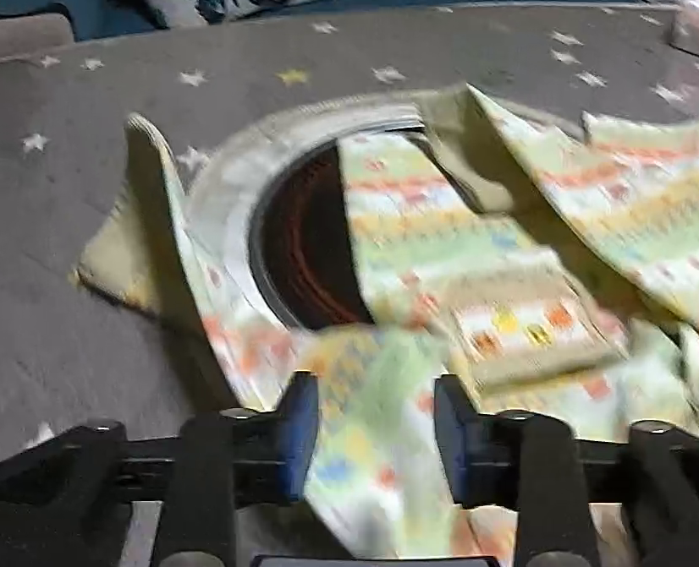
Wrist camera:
Query: Depth comparison between the spot at pixel (469,118) and the spot at pixel (288,285): which is farther?
Result: spot at pixel (469,118)
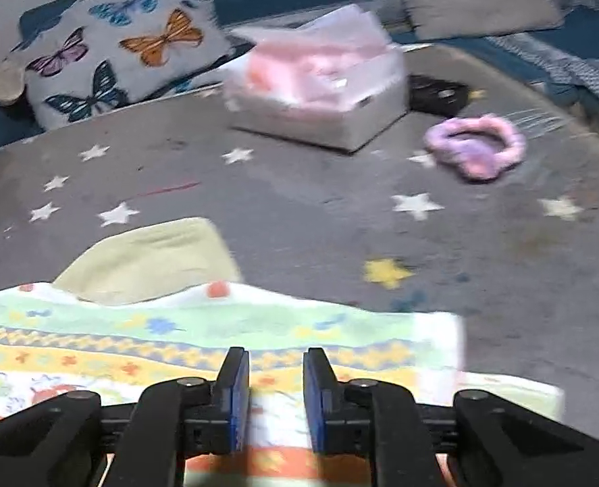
Query: Depth comparison between the spot at pixel (376,88) and the spot at pixel (171,28): which is farther?
Result: spot at pixel (171,28)
